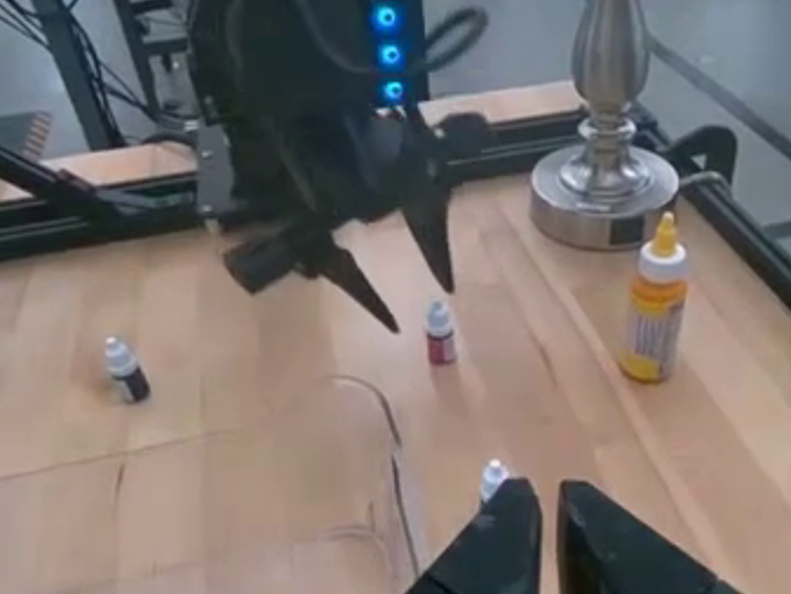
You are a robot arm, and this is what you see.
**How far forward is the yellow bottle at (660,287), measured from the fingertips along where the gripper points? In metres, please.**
0.359 m

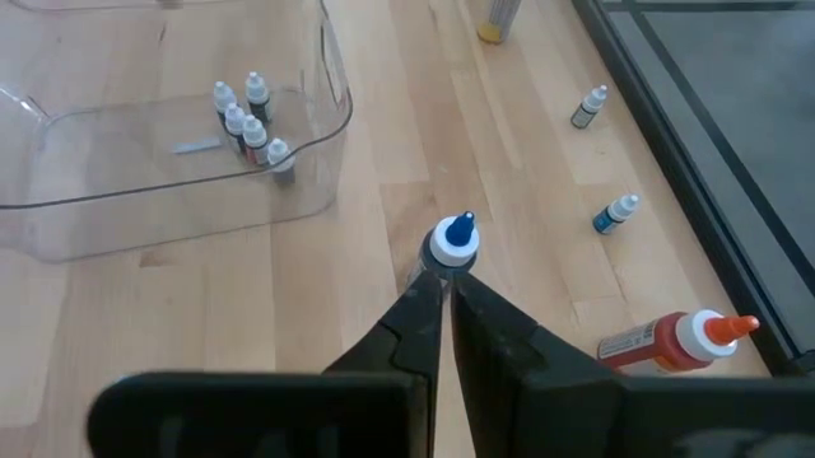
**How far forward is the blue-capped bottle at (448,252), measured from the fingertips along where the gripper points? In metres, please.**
0.121 m

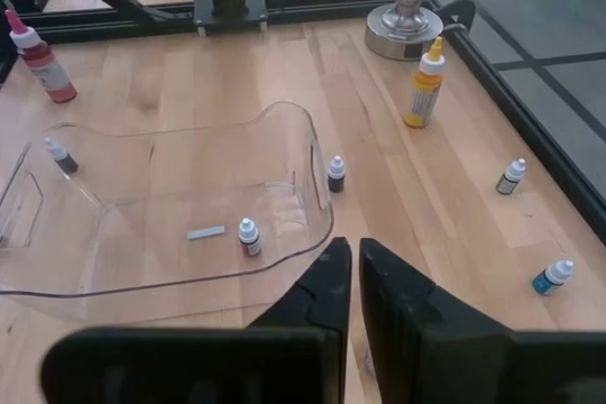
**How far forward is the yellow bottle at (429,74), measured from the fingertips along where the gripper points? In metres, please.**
0.357 m

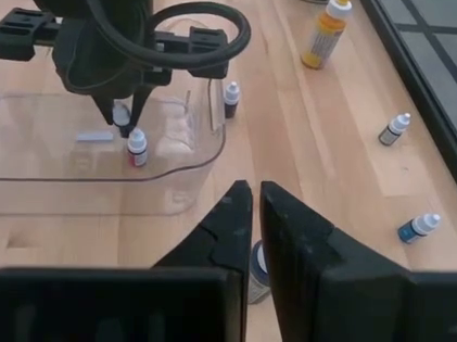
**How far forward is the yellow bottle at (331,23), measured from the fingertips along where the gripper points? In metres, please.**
0.358 m

